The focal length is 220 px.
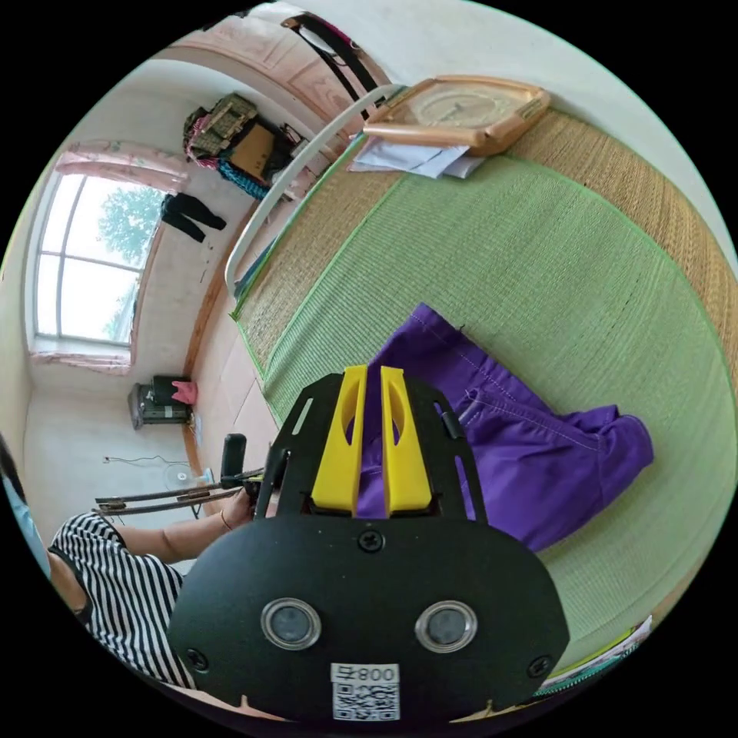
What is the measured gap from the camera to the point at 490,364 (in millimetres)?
250

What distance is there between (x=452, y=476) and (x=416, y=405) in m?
0.035

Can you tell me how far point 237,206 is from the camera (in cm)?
165.5

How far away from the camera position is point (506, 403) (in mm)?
229

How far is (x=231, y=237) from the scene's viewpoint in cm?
189.5

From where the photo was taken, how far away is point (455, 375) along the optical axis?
10.53 inches

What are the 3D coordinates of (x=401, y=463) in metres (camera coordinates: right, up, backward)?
(0.010, -0.030, -0.070)

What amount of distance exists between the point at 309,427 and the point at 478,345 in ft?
0.838

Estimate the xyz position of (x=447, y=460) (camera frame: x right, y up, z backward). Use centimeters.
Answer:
(2.7, -3.0, -7.1)

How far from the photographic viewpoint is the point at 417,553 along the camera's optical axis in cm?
4.2

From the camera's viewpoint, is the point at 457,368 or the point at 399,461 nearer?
the point at 399,461

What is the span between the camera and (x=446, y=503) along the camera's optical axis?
0.058m

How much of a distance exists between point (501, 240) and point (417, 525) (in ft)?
1.196

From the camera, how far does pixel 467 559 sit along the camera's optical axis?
3.9 centimetres

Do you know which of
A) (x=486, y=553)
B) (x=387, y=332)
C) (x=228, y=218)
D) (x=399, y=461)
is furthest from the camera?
(x=228, y=218)

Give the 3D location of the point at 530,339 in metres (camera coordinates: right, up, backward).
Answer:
(0.205, 0.048, -0.233)

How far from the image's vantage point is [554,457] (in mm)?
186

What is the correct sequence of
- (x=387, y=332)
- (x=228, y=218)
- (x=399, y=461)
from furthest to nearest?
(x=228, y=218) → (x=387, y=332) → (x=399, y=461)

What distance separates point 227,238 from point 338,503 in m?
2.971

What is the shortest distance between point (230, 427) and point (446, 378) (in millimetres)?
1950

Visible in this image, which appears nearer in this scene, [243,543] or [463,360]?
[243,543]

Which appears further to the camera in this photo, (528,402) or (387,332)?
(387,332)
